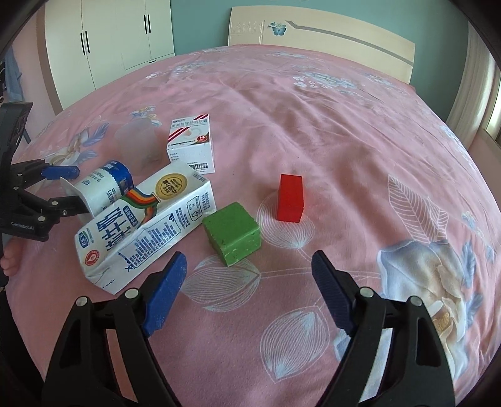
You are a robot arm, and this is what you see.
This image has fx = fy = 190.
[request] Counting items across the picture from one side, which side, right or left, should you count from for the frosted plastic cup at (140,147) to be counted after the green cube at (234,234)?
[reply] right
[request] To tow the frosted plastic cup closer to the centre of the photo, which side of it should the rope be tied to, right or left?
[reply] right
